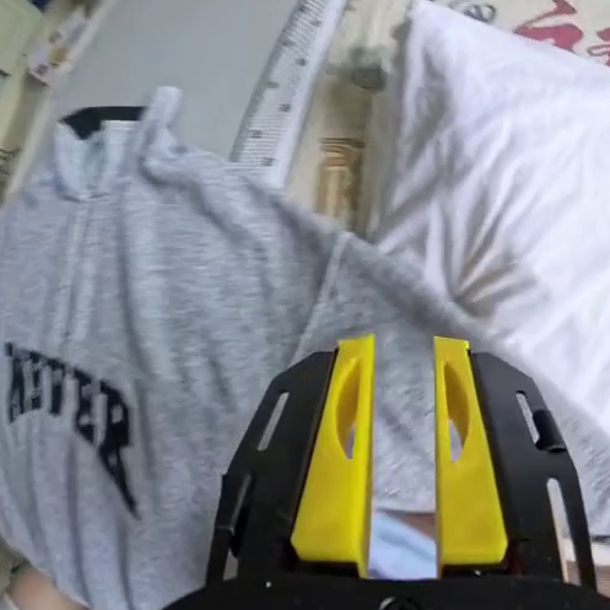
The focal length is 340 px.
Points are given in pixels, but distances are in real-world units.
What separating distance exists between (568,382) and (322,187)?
19.3 cm

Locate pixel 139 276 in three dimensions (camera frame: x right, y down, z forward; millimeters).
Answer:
(-125, -23, 254)

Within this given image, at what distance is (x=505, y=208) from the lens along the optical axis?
0.141m

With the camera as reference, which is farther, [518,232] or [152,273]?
[152,273]

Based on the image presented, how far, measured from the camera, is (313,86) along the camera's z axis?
24.1 centimetres

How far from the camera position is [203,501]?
0.226 m

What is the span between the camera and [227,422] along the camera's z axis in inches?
8.82

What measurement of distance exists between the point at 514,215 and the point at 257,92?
21.7cm

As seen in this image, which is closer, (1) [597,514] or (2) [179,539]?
(1) [597,514]

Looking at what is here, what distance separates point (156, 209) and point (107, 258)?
6.0cm

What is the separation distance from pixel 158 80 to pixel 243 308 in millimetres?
237

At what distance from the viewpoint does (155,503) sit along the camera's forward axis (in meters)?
0.234

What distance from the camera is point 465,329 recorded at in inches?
5.98

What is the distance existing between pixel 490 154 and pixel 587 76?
9.5cm

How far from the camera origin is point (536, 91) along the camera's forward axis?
136 millimetres

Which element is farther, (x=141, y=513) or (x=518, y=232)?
(x=141, y=513)

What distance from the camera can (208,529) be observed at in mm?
227

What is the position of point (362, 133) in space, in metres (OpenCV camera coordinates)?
(0.034, -0.120, 0.225)

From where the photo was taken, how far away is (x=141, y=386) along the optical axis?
246mm

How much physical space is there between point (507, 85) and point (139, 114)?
0.284 metres

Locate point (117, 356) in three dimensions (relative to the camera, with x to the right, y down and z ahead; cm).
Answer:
(-14.8, 3.5, 25.5)
